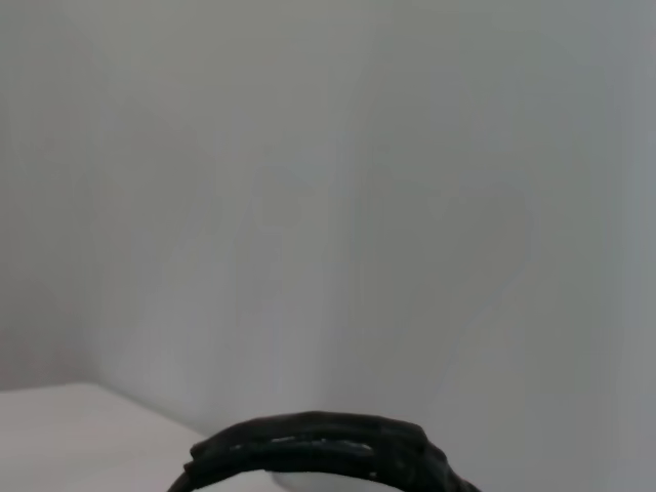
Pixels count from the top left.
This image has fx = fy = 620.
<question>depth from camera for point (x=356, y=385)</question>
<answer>0.588m.</answer>
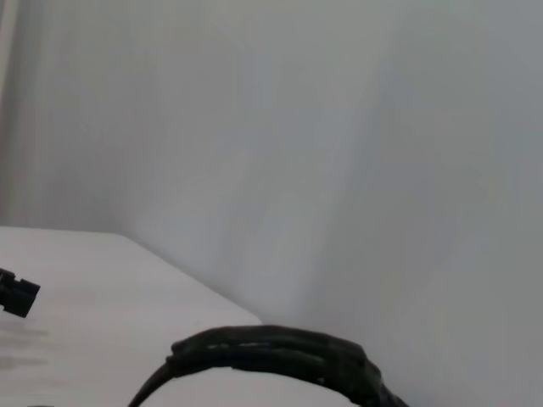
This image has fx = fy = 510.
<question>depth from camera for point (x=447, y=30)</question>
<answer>0.525m.</answer>
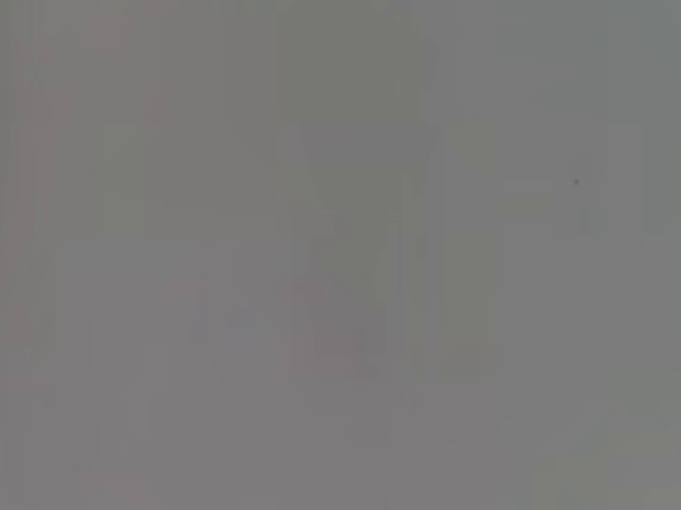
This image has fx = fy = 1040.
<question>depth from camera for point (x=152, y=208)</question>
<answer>0.419m.</answer>
